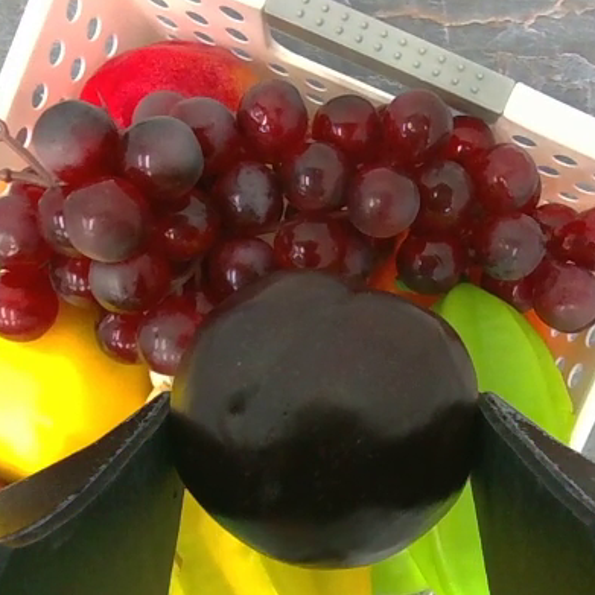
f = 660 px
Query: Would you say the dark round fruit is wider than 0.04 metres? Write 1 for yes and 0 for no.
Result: 1
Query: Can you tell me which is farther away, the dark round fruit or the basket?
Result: The basket
